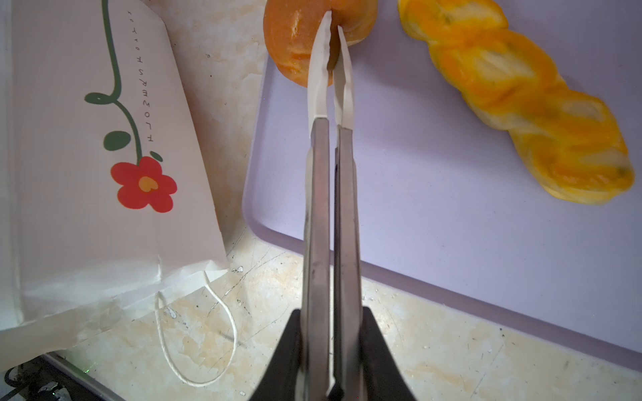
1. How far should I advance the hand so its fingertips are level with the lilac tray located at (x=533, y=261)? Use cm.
Close to 7.5 centimetres.
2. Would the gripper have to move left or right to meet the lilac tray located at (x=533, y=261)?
Right!
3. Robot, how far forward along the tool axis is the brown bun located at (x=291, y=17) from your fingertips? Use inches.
Approx. 5.3 inches.
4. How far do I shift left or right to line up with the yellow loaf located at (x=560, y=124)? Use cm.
15.7 centimetres to the right.
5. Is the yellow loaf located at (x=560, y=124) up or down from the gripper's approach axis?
You'd move up.
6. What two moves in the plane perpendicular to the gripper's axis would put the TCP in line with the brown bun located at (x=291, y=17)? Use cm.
The gripper should go 2.2 centimetres to the left and 12.2 centimetres up.
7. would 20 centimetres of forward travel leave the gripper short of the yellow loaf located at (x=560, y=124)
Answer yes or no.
no
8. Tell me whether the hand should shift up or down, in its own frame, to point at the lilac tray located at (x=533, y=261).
You'd move down.
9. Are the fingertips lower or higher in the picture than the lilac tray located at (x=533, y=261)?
The fingertips are lower in the picture.
